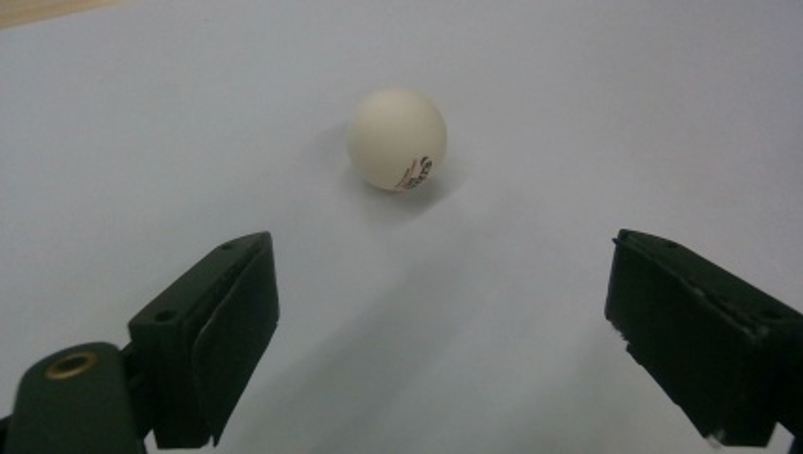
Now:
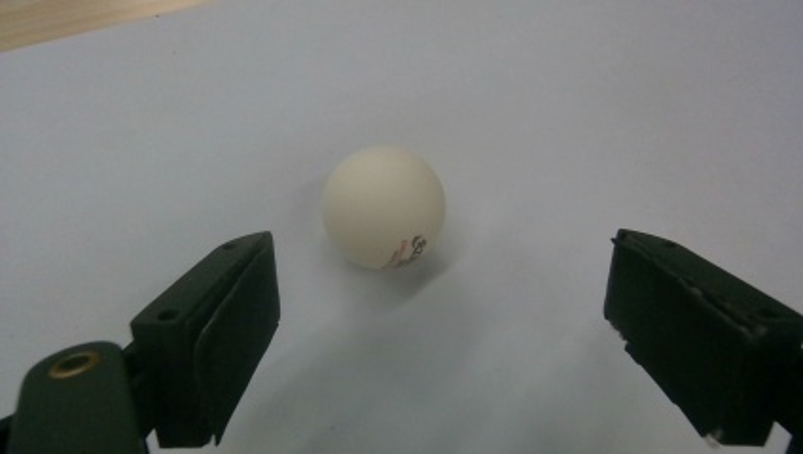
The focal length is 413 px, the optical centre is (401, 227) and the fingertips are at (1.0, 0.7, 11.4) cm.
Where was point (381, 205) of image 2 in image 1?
[396, 132]
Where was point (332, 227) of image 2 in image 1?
[355, 154]
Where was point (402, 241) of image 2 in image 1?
[413, 160]
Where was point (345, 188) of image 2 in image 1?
[365, 122]
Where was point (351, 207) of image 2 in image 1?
[371, 134]
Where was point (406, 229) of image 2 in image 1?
[415, 152]
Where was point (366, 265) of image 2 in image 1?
[382, 186]
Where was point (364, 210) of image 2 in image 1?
[382, 137]
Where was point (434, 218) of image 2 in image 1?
[438, 145]
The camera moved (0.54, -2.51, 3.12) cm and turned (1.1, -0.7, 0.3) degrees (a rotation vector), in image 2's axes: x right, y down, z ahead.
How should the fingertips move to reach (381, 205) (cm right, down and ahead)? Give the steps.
Same point in image 1: (396, 132)
Lens distortion: small
Without the rotation = (396, 132) rotated by (-1.1, 0.7, -0.3) degrees = (401, 140)
Parallax in y = 140 - 205 = -65 px
Pixels from centre = 140 - 227 = -87 px
Depth = (focal length * move down - pixels from centre * move ahead) / parallax = (413 * (-2.51) - (-87) * 3.12) / (-65) = (-1036.63 - (-271.44)) / (-65) = -765.19 / (-65) = 11.8 cm
Right of the camera = (x - centre x) * depth / focal length = (381 - 401) * 11.8 / 413 = -0.6 cm
Down from the camera = (y - centre y) * depth / focal length = (205 - 227) * 11.8 / 413 = -0.6 cm
From the fingertips = (right, down, depth) - fingertips = (-0.6, -0.6, 11.8) - (1.0, 0.7, 11.4) = (-1.6, -1.3, 0.4) cm
If I closed now, would that point be between the fingertips? maybe
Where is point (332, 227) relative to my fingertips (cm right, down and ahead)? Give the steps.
Same point in image 1: (355, 154)
Lens distortion: small
Without the rotation = (355, 154) rotated by (-1.1, 0.7, -0.3) degrees = (360, 162)
Parallax in y = 162 - 227 = -65 px
Pixels from centre = 162 - 227 = -65 px
Depth = (focal length * move down - pixels from centre * move ahead) / parallax = (413 * (-2.51) - (-65) * 3.12) / (-65) = (-1036.63 - (-202.8)) / (-65) = -833.83 / (-65) = 12.8 cm
Right of the camera = (x - centre x) * depth / focal length = (332 - 401) * 12.8 / 413 = -2.1 cm
Down from the camera = (y - centre y) * depth / focal length = (227 - 227) * 12.8 / 413 = 0.0 cm
From the fingertips = (right, down, depth) - fingertips = (-2.1, 0.0, 12.8) - (1.0, 0.7, 11.4) = (-3.1, -0.7, 1.4) cm
If I closed now, would that point be between the fingertips? no
